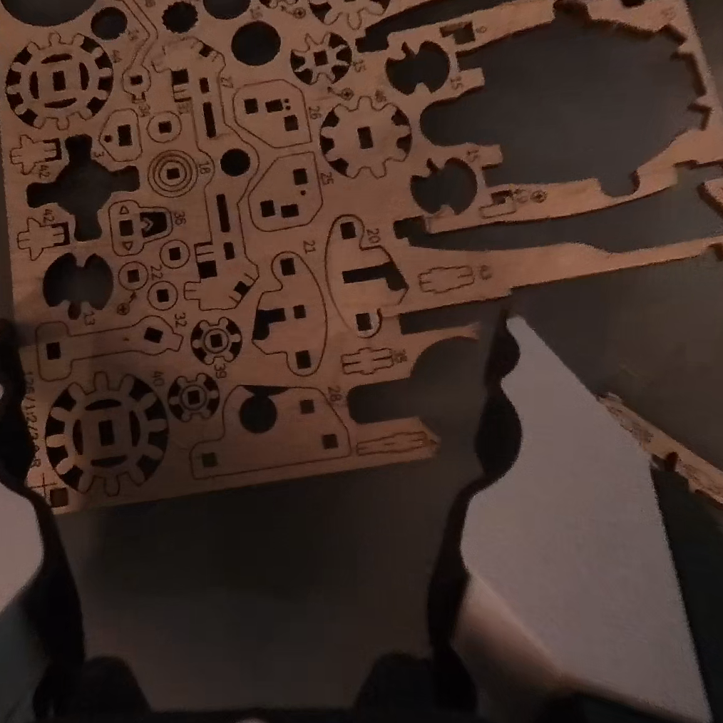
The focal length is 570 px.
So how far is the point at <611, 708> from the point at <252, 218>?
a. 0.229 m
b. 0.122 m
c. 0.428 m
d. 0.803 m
b
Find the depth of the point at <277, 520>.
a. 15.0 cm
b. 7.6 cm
a
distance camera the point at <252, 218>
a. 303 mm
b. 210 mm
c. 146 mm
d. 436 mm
c
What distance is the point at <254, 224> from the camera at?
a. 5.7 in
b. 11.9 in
a
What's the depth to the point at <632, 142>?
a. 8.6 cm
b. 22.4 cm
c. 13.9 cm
b
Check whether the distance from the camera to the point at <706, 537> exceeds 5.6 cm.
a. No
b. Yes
b
